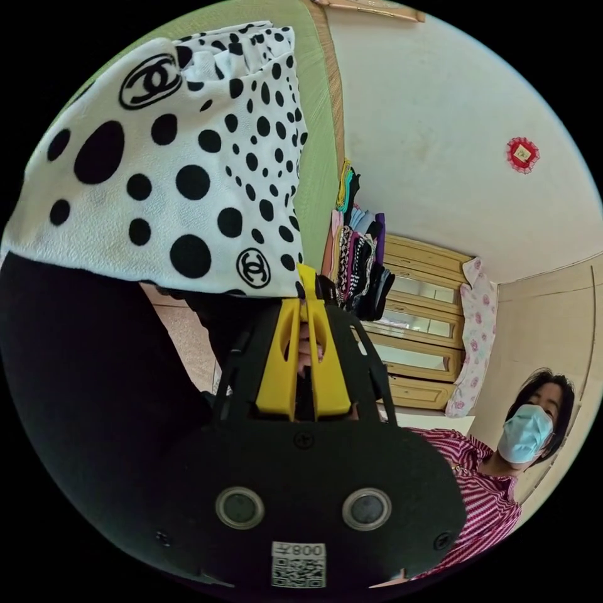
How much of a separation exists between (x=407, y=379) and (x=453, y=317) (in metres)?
1.042

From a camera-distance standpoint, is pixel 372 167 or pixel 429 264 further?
pixel 429 264

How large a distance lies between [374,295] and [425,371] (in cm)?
130.8

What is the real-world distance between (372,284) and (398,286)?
0.870 m

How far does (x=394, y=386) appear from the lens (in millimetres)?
1907

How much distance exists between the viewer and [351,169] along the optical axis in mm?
1159

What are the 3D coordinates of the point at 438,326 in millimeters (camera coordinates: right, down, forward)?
(1801, 271, 1941)

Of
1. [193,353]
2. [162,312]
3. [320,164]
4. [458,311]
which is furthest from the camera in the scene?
[458,311]

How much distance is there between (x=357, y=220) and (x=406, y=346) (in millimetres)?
1623

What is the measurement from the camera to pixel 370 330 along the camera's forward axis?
2.139 m

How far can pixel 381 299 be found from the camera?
5.057 feet

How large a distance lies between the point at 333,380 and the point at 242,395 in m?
0.039

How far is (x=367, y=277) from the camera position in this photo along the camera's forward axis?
976 mm

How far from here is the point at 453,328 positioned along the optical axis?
6.035 feet

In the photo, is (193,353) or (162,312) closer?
(162,312)

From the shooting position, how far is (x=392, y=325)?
2084 millimetres

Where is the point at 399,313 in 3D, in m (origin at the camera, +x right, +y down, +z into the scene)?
(1.241, 0.091, 2.092)

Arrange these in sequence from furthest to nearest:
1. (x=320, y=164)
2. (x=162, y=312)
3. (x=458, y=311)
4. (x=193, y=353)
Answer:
(x=458, y=311)
(x=193, y=353)
(x=162, y=312)
(x=320, y=164)

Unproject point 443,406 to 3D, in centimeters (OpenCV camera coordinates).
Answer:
(193.4, 138.7, 172.7)

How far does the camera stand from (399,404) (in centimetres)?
189.8

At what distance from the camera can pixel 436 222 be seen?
1537 millimetres

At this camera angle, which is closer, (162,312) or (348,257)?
(162,312)

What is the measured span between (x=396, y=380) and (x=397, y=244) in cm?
177.0
